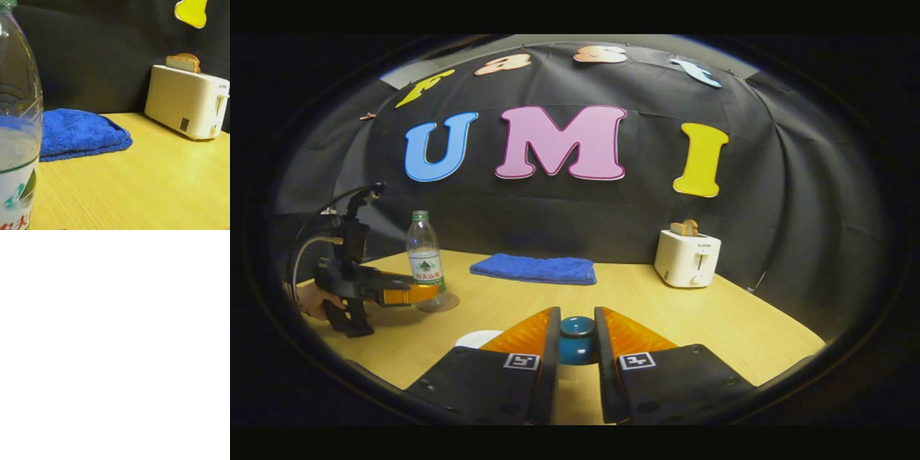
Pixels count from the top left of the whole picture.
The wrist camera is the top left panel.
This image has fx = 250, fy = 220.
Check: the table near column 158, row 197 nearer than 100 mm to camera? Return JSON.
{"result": false}
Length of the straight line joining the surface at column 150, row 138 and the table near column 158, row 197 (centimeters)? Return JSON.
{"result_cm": 21.7}
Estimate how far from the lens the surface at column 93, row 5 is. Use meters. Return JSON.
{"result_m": 0.448}
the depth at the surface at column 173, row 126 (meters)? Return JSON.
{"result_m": 0.605}
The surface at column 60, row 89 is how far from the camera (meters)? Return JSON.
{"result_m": 0.491}
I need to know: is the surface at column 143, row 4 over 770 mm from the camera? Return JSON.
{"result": false}
